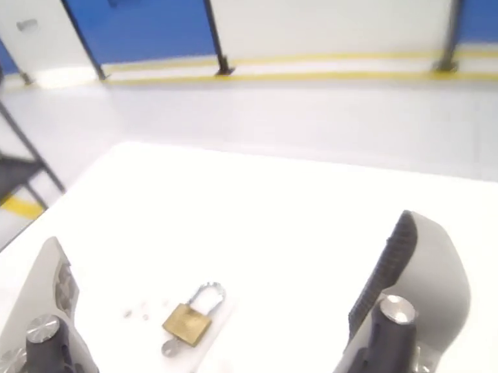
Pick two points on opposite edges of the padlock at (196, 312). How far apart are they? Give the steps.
Actual size: about 7.8 cm
Edges: (176, 339), (219, 283)
Size in pixels = sqrt((219 - 176)^2 + (339 - 283)^2) = 71 px
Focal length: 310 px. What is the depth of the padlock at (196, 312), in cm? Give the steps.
Depth = focal length * actual size / size in pixels = 310 * 7.8 / 71 = 34.1 cm
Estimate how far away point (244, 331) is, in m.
0.319
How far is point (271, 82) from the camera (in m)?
2.072
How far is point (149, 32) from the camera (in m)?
2.579
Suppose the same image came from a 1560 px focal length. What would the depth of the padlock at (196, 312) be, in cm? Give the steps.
Depth = focal length * actual size / size in pixels = 1560 * 7.8 / 71 = 171.4 cm
